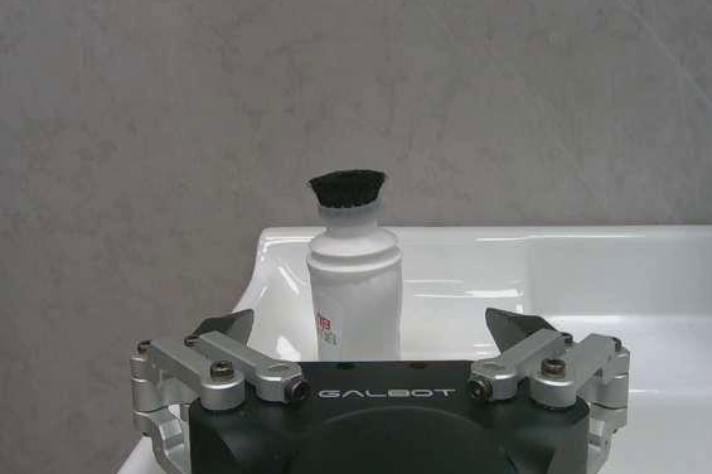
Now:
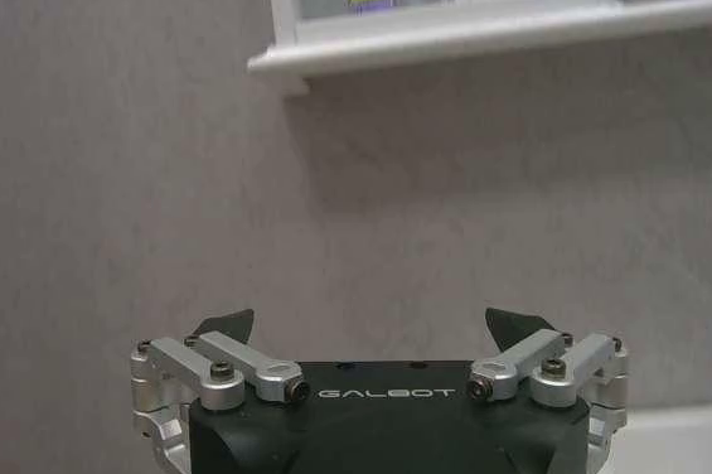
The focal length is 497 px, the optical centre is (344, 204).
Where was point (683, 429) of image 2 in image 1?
[623, 244]
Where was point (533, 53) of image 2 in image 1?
out of view
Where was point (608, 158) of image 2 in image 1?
out of view
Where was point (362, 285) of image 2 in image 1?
[239, 31]
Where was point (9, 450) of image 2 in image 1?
out of view
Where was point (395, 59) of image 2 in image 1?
out of view
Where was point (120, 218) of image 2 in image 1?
out of view
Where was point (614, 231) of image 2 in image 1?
out of view
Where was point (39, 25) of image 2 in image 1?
out of view
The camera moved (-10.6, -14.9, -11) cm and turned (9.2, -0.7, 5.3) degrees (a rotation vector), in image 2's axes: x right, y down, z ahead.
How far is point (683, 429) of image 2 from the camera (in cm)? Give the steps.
In image 1: (623, 244)
Lens distortion: small
With the camera's turn undone = (623, 244) rotated by (-9.2, 0.7, -5.3) degrees = (644, 299)
Disparity in y = 299 - 429 = -130 px
Pixels from centre = 299 - 204 = 95 px
Depth = (focal length * move down - pixels from centre * move ahead) / disparity = (497 * (-14.9) - 95 * (-11)) / (-130) = (-7405.3 - (-1045)) / (-130) = -6360.3 / (-130) = 48.9 cm
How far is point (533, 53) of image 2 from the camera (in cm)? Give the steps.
In image 1: out of view, so can't triangulate
Estimated depth ~ 49.0 cm
